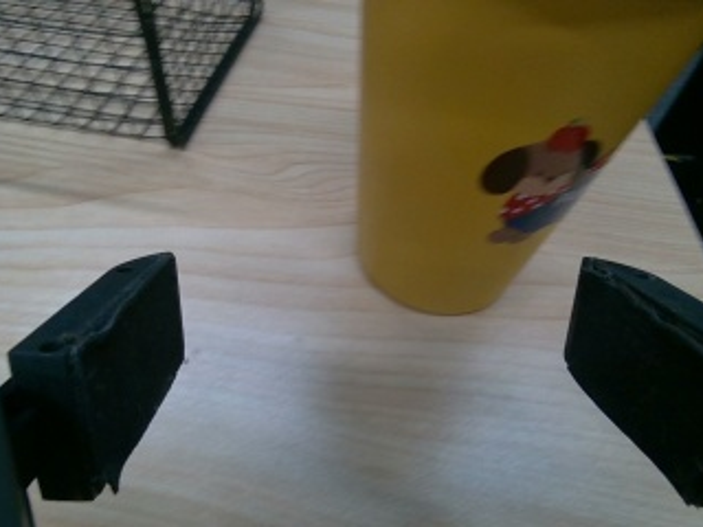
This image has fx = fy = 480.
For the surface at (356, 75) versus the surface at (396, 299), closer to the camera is the surface at (396, 299).
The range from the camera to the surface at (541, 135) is 101 millimeters.
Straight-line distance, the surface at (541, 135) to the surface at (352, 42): 214 millimeters.
